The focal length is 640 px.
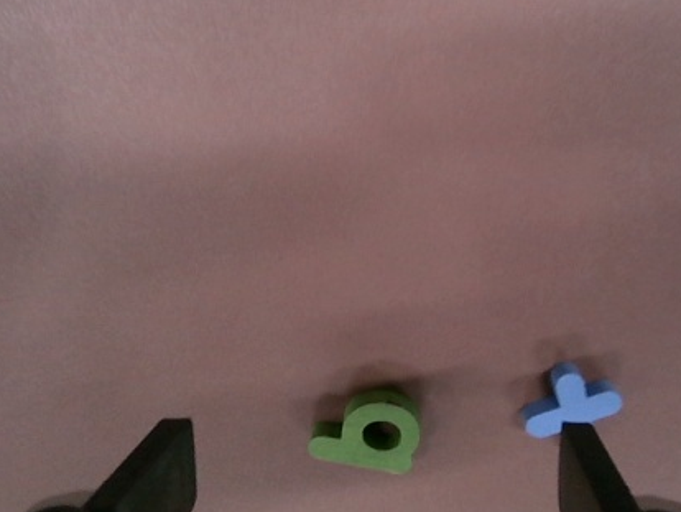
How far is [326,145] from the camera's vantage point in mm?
175

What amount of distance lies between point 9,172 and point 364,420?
0.401 feet

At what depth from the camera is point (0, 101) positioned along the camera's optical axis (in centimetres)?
17.8

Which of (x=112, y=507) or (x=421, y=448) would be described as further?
(x=421, y=448)

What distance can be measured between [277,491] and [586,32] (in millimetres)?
169

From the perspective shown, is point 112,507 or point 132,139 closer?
point 112,507

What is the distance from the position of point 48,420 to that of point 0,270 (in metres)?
0.050

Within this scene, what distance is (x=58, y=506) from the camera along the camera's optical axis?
0.119 m

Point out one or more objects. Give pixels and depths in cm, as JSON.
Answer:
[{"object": "green b-shaped letter", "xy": [370, 430], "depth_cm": 20.5}]

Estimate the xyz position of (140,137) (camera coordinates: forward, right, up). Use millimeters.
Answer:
(179, -54, 32)

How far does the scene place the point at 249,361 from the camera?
199mm

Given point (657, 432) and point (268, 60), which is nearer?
point (268, 60)

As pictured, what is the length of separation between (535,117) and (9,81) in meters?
0.141

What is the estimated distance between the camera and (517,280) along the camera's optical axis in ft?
0.603

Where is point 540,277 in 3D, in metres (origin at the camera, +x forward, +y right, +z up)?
(0.183, 0.059, -0.006)

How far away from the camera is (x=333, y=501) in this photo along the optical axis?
21.5 centimetres

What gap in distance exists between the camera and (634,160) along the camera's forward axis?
0.169 m

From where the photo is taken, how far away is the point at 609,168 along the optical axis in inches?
6.70
